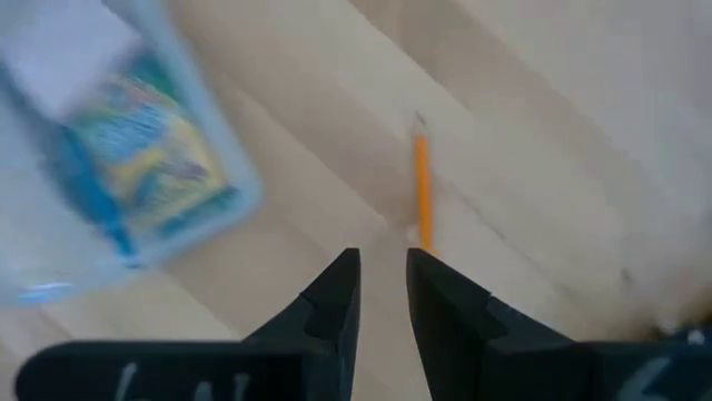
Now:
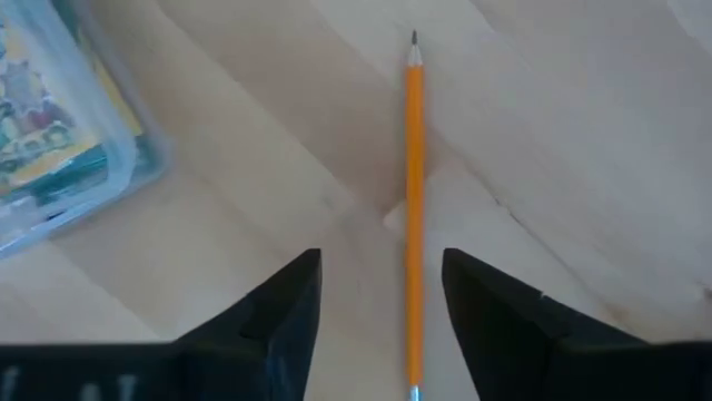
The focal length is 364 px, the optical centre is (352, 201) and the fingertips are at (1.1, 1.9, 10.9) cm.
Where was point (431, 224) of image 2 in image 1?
[439, 239]
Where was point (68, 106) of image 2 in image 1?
[204, 165]
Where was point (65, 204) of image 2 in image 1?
[191, 230]
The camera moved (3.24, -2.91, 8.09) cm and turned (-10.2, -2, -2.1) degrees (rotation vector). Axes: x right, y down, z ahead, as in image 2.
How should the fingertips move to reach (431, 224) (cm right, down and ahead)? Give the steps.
Match in image 1: (439, 239)
Lens distortion: small
Corrected for the turn = (439, 239) rotated by (10.2, 2, 2.1) degrees = (452, 177)
Shift in y = 177 - 224 = -47 px
Pixels from centre = 177 - 201 = -24 px
Depth = (focal length × move down - pixels from centre × move ahead) / shift = (364 × (-2.91) - (-24) × 8.09) / (-47) = (-1059.24 - (-194.16)) / (-47) = -865.08 / (-47) = 18.4 cm
Right of the camera = (x - centre x) × depth / focal length = (431 - 352) × 18.4 / 364 = 4.0 cm
Down from the camera = (y - centre y) × depth / focal length = (224 - 201) × 18.4 / 364 = 1.2 cm
Offset = (right, down, depth) - fingertips = (4.0, 1.2, 18.4) - (1.1, 1.9, 10.9) = (2.9, -0.7, 7.5) cm
Would the fingertips close on that exact spot? no
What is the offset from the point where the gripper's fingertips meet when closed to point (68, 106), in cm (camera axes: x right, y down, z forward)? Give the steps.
Match in image 1: (204, 165)
Lens distortion: small
Corrected for the turn = (204, 165) rotated by (10.2, 2, 2.1) degrees = (216, 93)
Shift in x = 216 - 68 = 148 px
Pixels from centre = 216 - 352 = -136 px
Depth = (focal length × move right - pixels from centre × move ahead) / shift = (364 × 3.24 - (-136) × 8.09) / 148 = (1179.36 - (-1100.24)) / 148 = 2279.6 / 148 = 15.4 cm
Right of the camera ≈ -12.2 cm
Down from the camera ≈ -4.1 cm
Offset = (right, down, depth) - fingertips = (-12.2, -4.1, 15.4) - (1.1, 1.9, 10.9) = (-13.3, -6.0, 4.5) cm
Would the fingertips close on that exact spot? no
